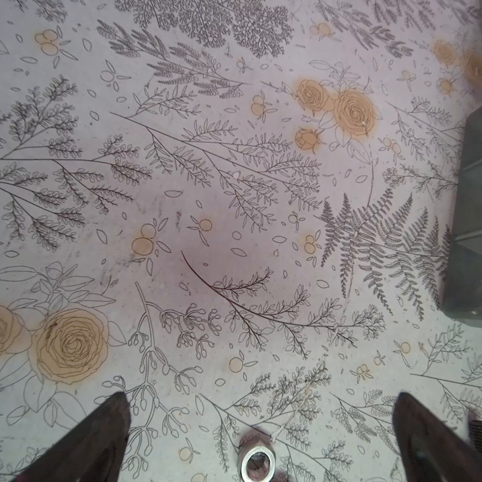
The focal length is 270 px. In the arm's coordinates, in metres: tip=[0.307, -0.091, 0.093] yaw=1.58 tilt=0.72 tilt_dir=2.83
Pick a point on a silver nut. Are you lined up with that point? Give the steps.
Silver nut: at (258, 461)
Going straight down, the gripper lands at: (224, 364)
Error right in the image ≈ 0.023 m
Error up in the image ≈ -0.055 m
Image right, in the arm's axes = (cos(yaw), sin(yaw)) = (cos(1.58), sin(1.58)) = (-0.009, 1.000)
Image up, in the arm's axes = (-sin(yaw), cos(yaw)) = (-1.000, -0.009)
Move = error right × image right + error up × image up = 0.023 × (-0.009, 1.000) + (-0.055) × (-1.000, -0.009) = (0.055, 0.023) m
Goal = tip + move = (0.307, -0.091) + (0.055, 0.023) = (0.362, -0.068) m
Length of the move = √(0.055² + 0.023²) = 0.060 m
Lined up (within 0.02 m)? 0.060 ≥ 0.02, so no
